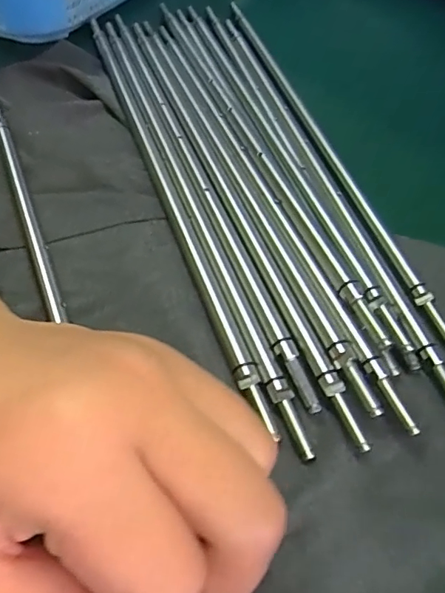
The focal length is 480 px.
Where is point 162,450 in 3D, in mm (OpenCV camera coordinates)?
(-12, 32, 102)

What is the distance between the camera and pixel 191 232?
201 millimetres

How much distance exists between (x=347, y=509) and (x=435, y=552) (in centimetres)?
2.7

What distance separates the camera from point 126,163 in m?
0.229

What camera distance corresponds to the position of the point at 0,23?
281 millimetres

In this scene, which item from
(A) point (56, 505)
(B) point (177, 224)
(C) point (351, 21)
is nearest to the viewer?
(A) point (56, 505)

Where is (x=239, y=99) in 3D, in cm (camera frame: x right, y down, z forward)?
(0.9, -10.5, 25.0)

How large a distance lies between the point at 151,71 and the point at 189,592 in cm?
25.3

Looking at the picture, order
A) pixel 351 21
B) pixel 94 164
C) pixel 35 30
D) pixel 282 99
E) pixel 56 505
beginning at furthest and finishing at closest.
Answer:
pixel 351 21 → pixel 35 30 → pixel 282 99 → pixel 94 164 → pixel 56 505

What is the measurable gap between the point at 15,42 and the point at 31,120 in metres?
0.094

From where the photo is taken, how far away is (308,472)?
0.148 meters

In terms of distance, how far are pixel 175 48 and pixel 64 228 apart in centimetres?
15.0

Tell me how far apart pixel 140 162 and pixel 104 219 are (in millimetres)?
41

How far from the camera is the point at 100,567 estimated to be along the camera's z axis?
9.4 centimetres

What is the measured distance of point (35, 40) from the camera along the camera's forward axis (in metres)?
0.293

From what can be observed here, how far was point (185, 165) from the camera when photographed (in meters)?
0.222

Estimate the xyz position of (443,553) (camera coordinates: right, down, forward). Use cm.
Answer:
(6.4, 7.4, 13.9)

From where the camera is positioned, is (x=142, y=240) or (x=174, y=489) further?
(x=142, y=240)

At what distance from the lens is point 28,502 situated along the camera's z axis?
90mm

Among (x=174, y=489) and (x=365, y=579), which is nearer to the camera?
(x=174, y=489)

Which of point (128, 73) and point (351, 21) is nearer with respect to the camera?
point (128, 73)

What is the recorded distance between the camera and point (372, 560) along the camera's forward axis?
0.448 ft
